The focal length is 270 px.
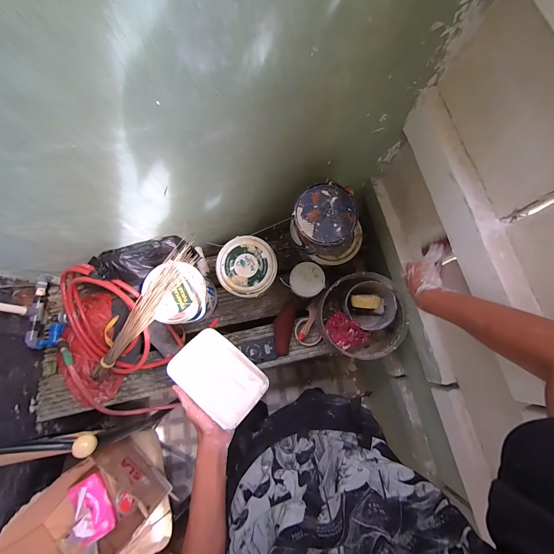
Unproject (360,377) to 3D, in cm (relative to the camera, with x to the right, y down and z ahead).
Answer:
(44.7, 53.8, 146.4)

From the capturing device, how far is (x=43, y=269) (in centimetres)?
94.8

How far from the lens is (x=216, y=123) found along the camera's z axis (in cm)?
50.7

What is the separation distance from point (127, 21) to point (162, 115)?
144mm

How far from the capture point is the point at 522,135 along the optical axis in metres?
0.388

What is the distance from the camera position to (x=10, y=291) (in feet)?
2.977

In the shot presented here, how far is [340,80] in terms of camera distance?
1.589 feet

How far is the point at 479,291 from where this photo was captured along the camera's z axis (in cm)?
49.4

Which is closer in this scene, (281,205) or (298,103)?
(298,103)

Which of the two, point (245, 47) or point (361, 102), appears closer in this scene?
point (245, 47)

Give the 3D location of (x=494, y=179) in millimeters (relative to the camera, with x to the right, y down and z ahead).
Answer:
(364, -163, 456)

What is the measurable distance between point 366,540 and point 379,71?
637 millimetres

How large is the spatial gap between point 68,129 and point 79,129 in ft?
0.050

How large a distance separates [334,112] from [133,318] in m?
0.729

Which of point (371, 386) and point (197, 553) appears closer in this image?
point (197, 553)

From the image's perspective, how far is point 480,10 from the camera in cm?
40.8

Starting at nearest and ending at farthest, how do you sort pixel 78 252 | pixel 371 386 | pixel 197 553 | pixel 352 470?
pixel 352 470 → pixel 197 553 → pixel 78 252 → pixel 371 386

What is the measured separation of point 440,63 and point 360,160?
260 mm

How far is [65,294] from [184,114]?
2.779ft

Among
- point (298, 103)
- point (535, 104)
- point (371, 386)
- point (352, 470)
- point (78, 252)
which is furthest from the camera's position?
point (371, 386)

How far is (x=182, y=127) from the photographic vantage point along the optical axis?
503 millimetres

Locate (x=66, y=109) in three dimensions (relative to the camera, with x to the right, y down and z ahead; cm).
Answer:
(-32.4, -25.8, 42.1)

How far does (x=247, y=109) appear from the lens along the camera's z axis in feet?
1.632
